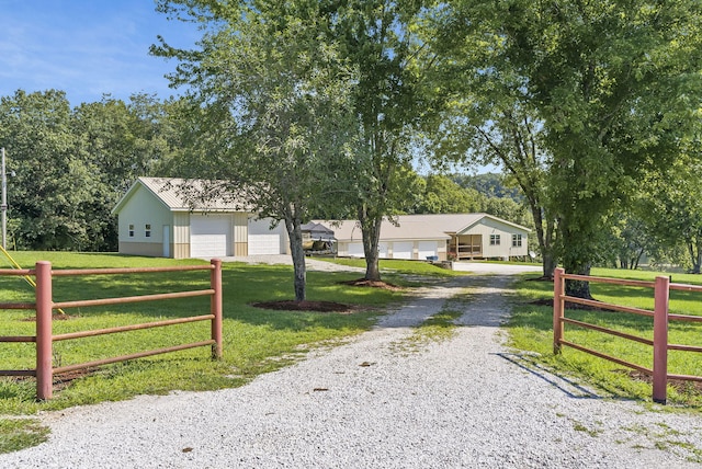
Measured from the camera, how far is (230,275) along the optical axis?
20.9 metres

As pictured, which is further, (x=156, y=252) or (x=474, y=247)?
(x=474, y=247)

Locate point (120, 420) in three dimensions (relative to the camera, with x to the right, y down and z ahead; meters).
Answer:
(-2.00, 1.61, 4.55)

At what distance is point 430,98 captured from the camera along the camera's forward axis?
16.0 metres

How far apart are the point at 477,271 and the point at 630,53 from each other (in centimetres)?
2151

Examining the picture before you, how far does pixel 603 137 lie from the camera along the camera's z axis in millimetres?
14188

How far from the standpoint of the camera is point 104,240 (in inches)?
1670

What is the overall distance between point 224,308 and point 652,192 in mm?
12911

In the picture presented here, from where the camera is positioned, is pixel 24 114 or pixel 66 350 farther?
pixel 24 114

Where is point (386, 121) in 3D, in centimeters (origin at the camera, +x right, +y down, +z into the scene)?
(119, -378, 1752)

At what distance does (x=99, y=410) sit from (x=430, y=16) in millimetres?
16877

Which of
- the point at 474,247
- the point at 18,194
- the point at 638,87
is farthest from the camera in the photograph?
the point at 474,247

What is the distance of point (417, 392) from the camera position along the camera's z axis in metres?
5.47

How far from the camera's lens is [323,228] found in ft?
135

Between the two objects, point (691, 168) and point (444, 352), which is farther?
point (691, 168)

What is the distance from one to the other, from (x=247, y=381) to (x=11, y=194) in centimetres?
3824

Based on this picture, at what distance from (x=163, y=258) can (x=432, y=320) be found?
868 inches

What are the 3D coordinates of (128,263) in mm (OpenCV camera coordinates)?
(-10296, 1347, 24406)

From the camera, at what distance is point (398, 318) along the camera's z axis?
11781mm

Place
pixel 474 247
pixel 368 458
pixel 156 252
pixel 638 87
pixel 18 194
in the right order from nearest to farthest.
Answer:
pixel 368 458 → pixel 638 87 → pixel 156 252 → pixel 18 194 → pixel 474 247

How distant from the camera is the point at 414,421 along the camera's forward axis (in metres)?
4.60

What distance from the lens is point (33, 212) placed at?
3853 cm

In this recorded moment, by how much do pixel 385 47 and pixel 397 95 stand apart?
1.91 meters
